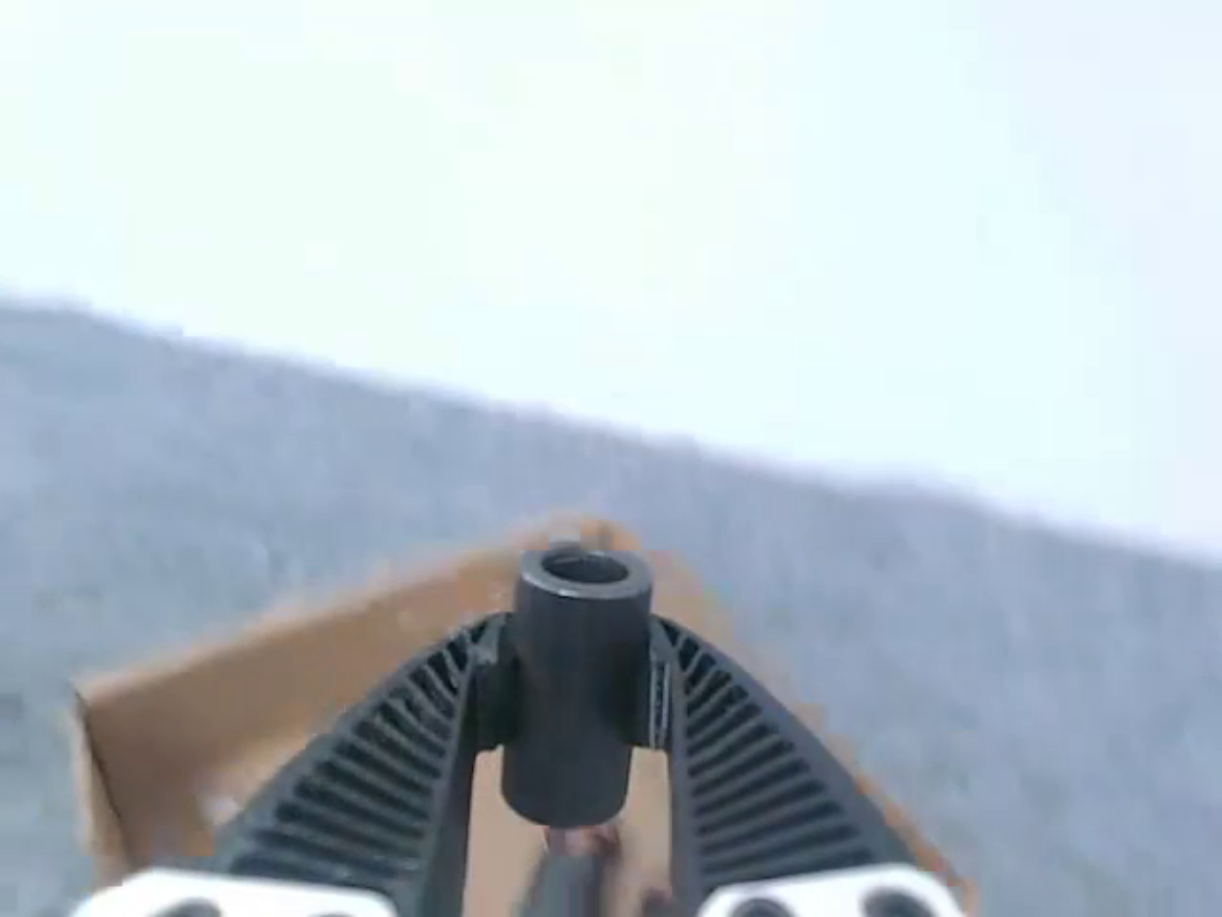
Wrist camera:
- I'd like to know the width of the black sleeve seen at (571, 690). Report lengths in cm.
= 1.7
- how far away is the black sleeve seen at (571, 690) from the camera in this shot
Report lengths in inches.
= 4.4
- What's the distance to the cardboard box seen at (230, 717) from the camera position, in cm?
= 21.6
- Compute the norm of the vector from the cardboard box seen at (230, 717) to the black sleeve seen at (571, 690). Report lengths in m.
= 0.144
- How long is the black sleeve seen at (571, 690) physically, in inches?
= 1.5
